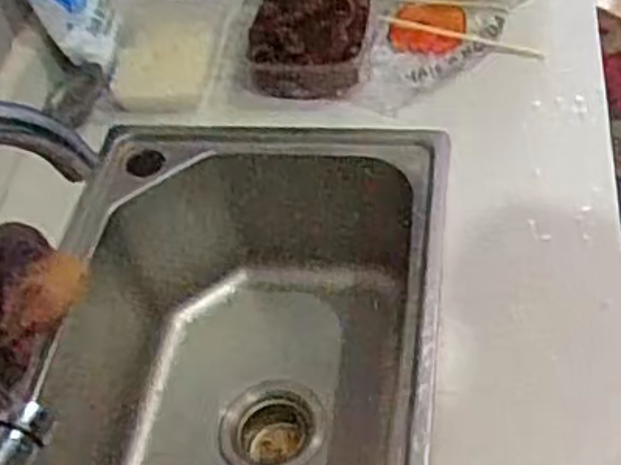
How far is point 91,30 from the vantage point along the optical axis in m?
0.971

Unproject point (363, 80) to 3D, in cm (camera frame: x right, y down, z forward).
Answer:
(5.6, -15.7, 92.6)

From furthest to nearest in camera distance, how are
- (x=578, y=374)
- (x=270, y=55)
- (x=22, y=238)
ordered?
(x=270, y=55) → (x=22, y=238) → (x=578, y=374)

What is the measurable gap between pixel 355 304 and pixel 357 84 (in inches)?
9.29

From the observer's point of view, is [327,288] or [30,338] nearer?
[30,338]

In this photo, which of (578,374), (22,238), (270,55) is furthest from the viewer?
(270,55)

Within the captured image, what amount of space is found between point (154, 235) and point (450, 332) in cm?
36.7

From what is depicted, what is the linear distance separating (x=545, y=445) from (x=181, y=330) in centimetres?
46.4

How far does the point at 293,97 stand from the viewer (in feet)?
3.064

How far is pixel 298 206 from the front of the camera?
37.00 inches

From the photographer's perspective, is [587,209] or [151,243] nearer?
[587,209]

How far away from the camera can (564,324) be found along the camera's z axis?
71.3cm

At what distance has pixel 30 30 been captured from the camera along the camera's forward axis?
3.059ft

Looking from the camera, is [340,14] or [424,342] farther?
[340,14]

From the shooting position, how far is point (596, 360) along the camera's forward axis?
2.269ft

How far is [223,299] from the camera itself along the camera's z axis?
0.998m

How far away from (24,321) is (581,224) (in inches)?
18.62

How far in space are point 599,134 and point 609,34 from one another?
136.2 centimetres

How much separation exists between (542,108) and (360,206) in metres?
0.212

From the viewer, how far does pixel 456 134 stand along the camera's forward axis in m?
0.865

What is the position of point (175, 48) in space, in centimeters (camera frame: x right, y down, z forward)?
(-14.4, -19.7, 99.0)

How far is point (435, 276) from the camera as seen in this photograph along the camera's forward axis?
0.756 m

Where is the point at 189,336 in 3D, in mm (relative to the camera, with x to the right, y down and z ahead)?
(-132, 115, 989)
